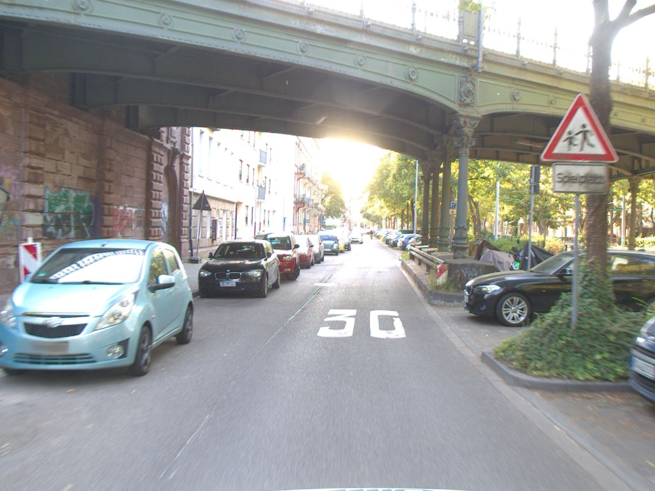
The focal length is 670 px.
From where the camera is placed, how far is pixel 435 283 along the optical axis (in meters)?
16.4

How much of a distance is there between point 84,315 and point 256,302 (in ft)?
30.2

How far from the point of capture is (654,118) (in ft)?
74.9

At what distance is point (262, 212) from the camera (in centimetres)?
5588

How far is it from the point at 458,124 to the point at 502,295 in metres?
6.79

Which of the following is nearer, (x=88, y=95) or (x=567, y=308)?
(x=567, y=308)

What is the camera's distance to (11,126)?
574 inches

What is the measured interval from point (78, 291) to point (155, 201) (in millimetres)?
16586

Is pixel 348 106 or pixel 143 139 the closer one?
pixel 348 106

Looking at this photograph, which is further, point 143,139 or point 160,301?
point 143,139

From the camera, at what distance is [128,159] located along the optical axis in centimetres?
2149

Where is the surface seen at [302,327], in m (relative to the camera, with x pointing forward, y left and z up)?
(11.91, 0.45, -1.40)

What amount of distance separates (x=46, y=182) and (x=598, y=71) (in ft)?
42.6

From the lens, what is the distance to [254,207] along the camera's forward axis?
50564 millimetres

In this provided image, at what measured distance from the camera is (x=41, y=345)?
7.07 m

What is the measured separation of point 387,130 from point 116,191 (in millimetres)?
10084

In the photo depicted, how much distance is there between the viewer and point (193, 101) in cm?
2096

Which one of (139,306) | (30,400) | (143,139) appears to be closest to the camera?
(30,400)

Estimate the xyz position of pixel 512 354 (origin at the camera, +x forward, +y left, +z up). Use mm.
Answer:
(7980, -2232, -1255)

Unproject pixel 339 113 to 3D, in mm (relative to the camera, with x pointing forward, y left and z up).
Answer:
(23841, -435, 4517)

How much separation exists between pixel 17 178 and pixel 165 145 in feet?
32.6

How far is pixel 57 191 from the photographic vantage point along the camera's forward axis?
16750 millimetres

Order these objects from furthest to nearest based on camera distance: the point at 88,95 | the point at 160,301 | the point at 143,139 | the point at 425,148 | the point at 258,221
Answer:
the point at 258,221 → the point at 425,148 → the point at 143,139 → the point at 88,95 → the point at 160,301
